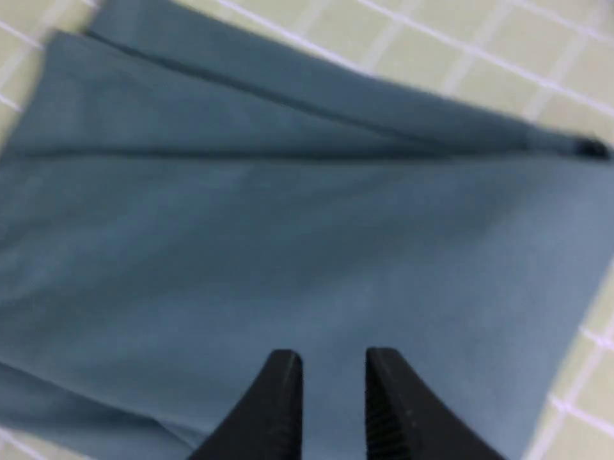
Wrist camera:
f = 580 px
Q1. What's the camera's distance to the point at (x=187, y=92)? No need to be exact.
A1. about 351 millimetres

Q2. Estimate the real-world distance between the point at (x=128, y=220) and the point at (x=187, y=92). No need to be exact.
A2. about 86 millimetres

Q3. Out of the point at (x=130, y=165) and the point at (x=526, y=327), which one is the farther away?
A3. the point at (x=130, y=165)

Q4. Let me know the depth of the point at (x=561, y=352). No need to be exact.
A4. about 273 millimetres

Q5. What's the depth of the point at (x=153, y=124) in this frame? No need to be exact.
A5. about 350 millimetres

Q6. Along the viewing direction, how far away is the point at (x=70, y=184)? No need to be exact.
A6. about 350 millimetres

